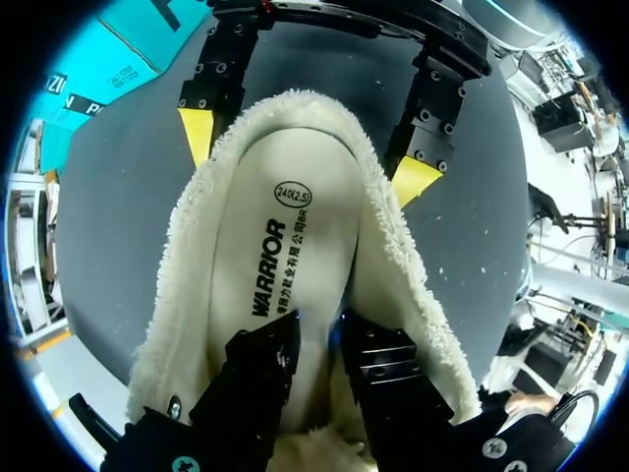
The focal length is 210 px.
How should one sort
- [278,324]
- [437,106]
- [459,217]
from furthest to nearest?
1. [459,217]
2. [278,324]
3. [437,106]

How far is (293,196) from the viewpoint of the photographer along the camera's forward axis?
0.096 meters

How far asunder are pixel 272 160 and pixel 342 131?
36mm

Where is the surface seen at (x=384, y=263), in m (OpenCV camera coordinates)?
(0.026, 0.009, 0.082)

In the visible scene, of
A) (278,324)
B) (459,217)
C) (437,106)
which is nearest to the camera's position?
(437,106)

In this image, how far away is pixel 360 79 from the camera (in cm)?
11.1

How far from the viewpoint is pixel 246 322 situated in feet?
0.314

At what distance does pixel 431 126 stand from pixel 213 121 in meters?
0.085

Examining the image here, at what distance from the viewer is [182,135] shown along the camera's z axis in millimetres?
108

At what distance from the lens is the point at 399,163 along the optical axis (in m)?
0.072

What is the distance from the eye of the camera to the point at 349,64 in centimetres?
11.0

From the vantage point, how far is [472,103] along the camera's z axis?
0.379 ft

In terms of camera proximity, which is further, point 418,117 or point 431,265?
point 431,265

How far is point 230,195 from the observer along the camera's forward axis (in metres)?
0.095

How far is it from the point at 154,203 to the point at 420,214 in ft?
0.592

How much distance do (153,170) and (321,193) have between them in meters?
0.127

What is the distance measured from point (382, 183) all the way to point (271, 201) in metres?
0.051

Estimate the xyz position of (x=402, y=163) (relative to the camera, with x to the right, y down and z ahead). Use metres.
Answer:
(0.031, -0.030, 0.071)

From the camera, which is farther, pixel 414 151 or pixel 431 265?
pixel 431 265

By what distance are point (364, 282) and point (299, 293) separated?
0.106 feet

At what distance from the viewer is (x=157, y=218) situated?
0.368 feet

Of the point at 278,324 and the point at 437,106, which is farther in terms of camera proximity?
the point at 278,324

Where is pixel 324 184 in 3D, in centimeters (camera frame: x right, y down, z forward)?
(0.2, -2.7, 9.6)
